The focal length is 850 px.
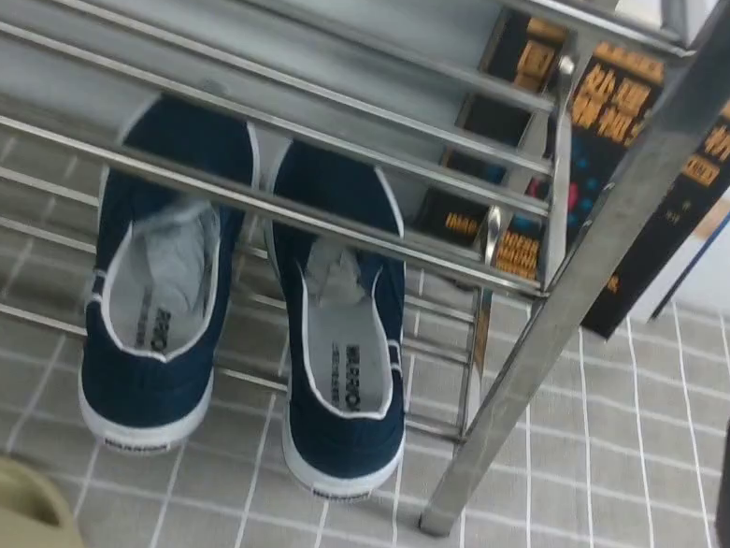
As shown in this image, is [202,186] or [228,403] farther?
[228,403]

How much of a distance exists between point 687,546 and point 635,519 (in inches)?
1.67

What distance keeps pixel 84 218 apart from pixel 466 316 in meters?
0.304

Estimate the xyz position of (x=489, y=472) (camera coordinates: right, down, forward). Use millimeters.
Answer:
(89, 143, 605)

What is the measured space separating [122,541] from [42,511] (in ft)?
0.163

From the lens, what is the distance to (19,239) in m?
0.634

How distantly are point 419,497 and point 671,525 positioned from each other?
195 mm

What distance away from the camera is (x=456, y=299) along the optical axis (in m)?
0.697

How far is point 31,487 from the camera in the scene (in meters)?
0.505

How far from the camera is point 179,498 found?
0.541 meters

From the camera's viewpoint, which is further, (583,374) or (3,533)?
(583,374)

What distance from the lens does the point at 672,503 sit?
2.053ft

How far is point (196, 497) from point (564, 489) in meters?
0.260

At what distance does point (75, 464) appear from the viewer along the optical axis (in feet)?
1.772

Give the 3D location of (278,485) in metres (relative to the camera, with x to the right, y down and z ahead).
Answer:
(-0.057, 0.139, 0.561)

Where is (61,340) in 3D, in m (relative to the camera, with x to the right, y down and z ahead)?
(-0.204, 0.045, 0.590)

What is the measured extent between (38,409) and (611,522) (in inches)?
15.68

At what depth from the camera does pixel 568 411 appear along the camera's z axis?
2.155 feet

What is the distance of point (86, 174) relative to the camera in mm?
688

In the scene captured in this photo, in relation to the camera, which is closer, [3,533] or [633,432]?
[3,533]

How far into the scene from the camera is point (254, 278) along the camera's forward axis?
66.2 centimetres
